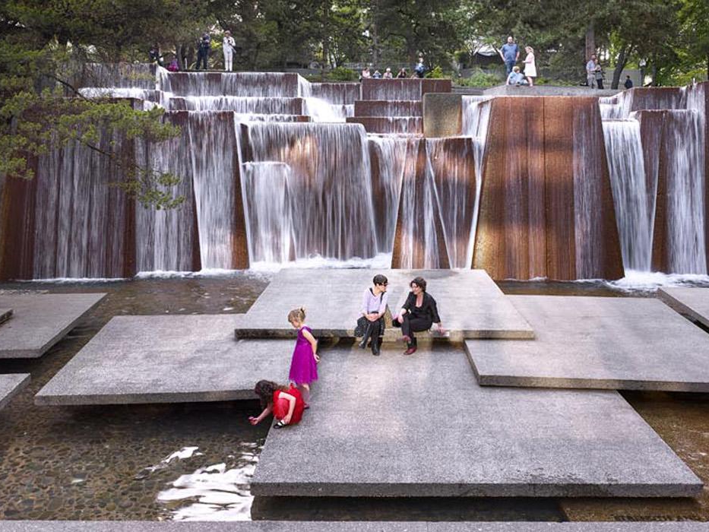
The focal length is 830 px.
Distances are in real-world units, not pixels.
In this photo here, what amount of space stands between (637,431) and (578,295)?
7678 mm

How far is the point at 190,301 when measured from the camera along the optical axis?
12.9 metres

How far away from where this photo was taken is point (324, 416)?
21.0ft

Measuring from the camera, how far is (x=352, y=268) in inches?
625

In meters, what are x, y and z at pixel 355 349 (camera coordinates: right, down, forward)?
(0.01, 0.85, 8.48)

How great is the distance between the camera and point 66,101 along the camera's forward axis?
38.4 ft

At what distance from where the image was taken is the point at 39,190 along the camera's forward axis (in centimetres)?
1574

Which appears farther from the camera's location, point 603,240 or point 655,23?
point 655,23

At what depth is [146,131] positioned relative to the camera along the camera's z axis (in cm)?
1280

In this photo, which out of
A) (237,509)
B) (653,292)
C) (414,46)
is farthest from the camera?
(414,46)

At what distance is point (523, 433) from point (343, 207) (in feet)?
38.5

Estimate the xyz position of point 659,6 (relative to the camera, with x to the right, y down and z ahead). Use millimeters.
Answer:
(11143, -9483, 29750)

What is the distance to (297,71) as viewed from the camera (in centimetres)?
3547

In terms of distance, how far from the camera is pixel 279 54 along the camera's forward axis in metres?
35.5

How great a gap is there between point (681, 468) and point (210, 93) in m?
21.5

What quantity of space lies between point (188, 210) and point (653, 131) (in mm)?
9250

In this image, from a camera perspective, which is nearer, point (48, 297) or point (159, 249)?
point (48, 297)

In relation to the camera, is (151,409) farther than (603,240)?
No

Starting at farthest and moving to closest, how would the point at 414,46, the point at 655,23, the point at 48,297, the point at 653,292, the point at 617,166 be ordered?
the point at 414,46 → the point at 655,23 → the point at 617,166 → the point at 653,292 → the point at 48,297

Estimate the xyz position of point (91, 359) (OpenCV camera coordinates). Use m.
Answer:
(-2.52, 0.89, 8.04)

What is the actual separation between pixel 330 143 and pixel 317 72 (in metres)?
17.7

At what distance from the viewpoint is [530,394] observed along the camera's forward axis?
6.97 m

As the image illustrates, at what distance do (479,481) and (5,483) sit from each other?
3.32 meters
